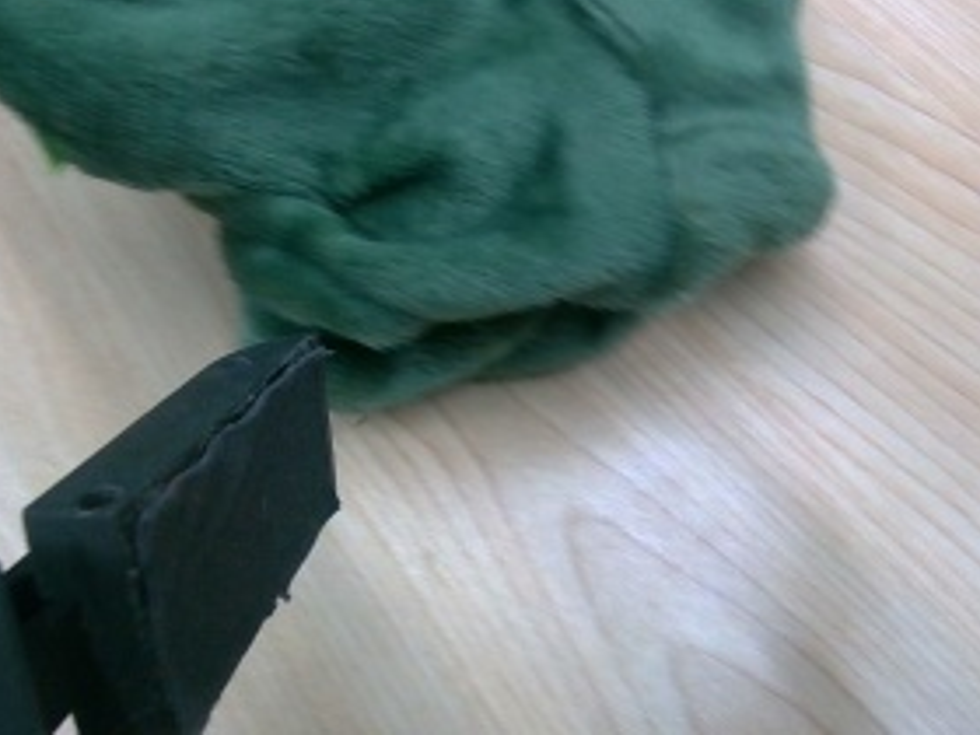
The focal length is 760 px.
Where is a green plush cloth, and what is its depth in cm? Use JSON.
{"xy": [463, 92], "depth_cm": 12.2}
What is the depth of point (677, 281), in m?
0.12
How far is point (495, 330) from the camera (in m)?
0.13
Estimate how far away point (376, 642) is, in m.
0.12
